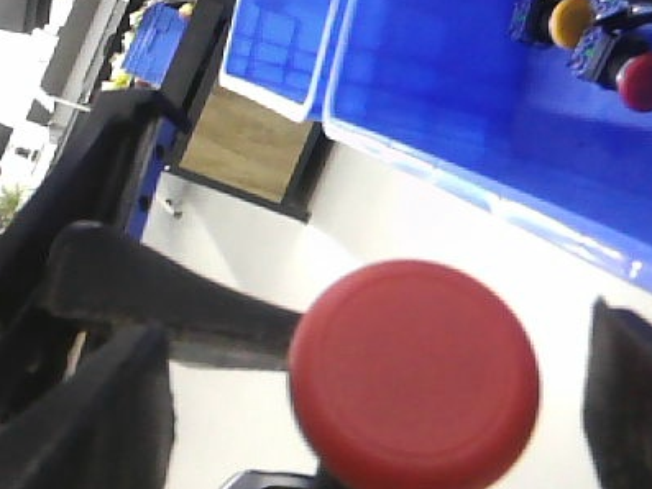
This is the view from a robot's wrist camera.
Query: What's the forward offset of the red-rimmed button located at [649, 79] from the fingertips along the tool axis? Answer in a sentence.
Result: Ignoring sideways offset, the red-rimmed button located at [649, 79] is ahead of the fingertips along the approach axis by 14 inches.
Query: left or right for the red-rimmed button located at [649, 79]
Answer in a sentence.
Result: The red-rimmed button located at [649, 79] is positioned to the gripper's right.
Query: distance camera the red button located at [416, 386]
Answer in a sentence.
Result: The depth at the red button located at [416, 386] is 5 inches.
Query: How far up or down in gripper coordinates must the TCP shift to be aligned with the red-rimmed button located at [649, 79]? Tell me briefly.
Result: You'd move 2 inches down.
